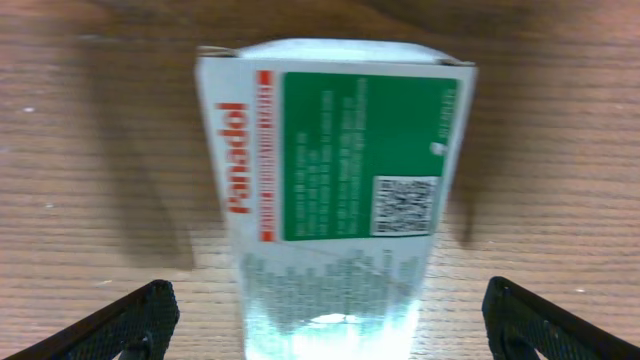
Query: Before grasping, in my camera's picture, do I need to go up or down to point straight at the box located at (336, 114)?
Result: up
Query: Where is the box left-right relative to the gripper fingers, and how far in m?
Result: right by 0.004 metres
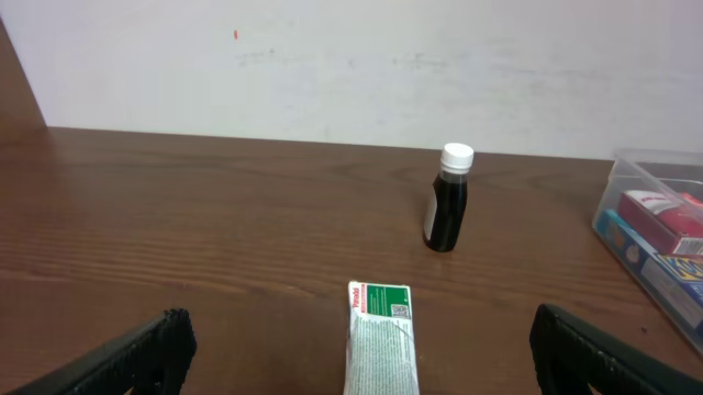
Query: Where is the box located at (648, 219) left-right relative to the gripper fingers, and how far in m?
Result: right by 0.303 metres
